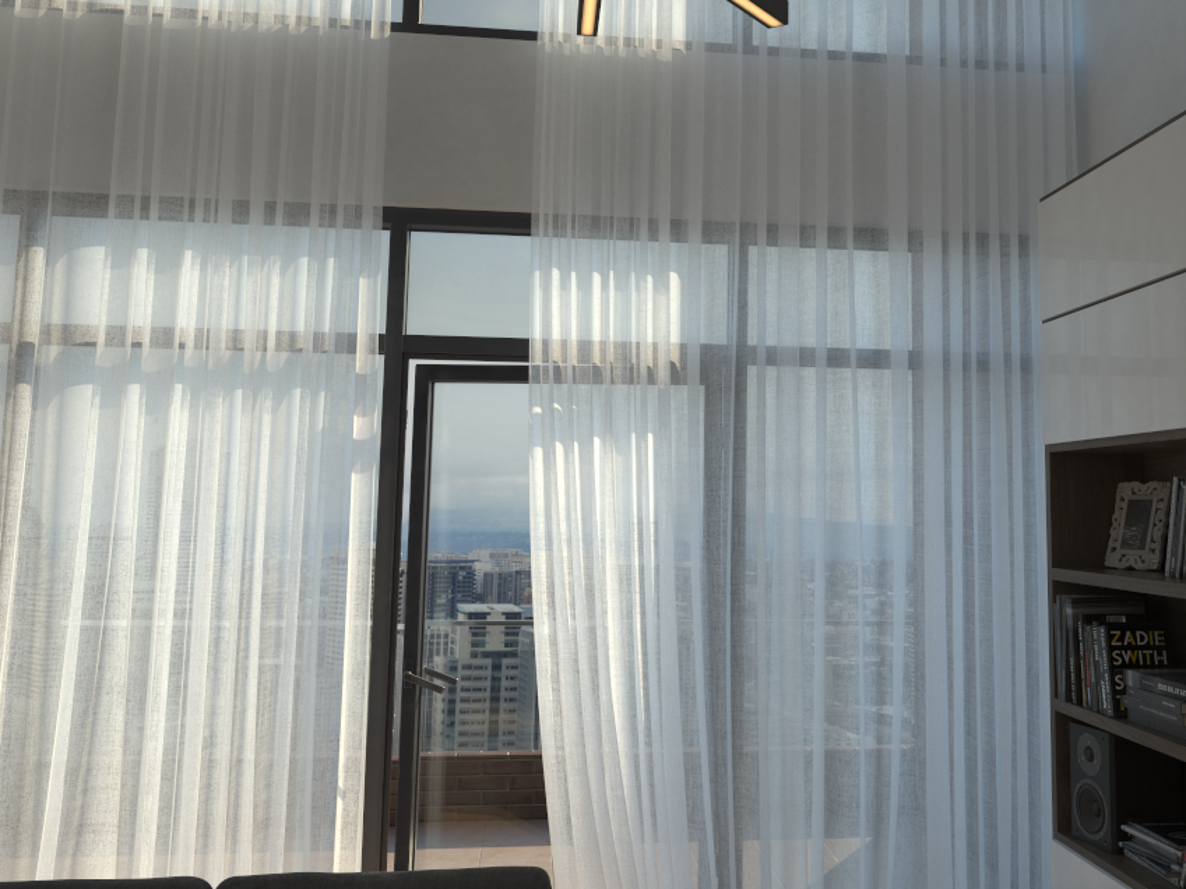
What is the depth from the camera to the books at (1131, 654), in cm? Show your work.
Opposite edges: (1125, 622), (1125, 716)
True size parallel to the image plane ~ 26.3 cm
Size in the image = 716 - 622 = 94 px
Focal length ~ 1240 px
Depth = focal length * true size / size in the image = 1240 * 26.3 / 94 = 346.9 cm
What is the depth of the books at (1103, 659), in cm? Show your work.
Opposite edges: (1118, 617), (1118, 713)
True size parallel to the image plane ~ 28.3 cm
Size in the image = 713 - 617 = 96 px
Depth = focal length * true size / size in the image = 1240 * 28.3 / 96 = 365.5 cm
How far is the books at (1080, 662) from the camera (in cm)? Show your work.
Opposite edges: (1098, 593), (1098, 711)
True size parallel to the image plane ~ 35.7 cm
Size in the image = 711 - 593 = 118 px
Depth = focal length * true size / size in the image = 1240 * 35.7 / 118 = 375.2 cm
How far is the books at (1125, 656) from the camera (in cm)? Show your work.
Opposite edges: (1125, 623), (1125, 716)
True size parallel to the image plane ~ 26.7 cm
Size in the image = 716 - 623 = 93 px
Depth = focal length * true size / size in the image = 1240 * 26.7 / 93 = 356.0 cm
